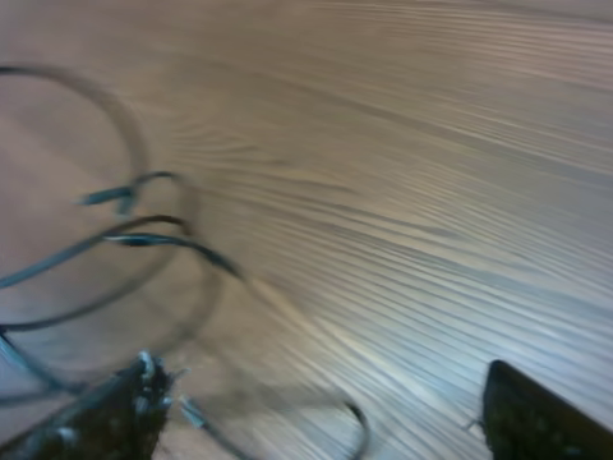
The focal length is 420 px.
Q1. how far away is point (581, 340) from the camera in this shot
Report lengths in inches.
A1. 11.2

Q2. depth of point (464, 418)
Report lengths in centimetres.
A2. 29.4

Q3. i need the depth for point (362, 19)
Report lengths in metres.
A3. 0.484

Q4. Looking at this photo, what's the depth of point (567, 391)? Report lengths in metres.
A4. 0.277

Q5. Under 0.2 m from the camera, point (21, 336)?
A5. No.

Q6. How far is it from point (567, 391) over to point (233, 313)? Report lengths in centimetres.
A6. 27.8

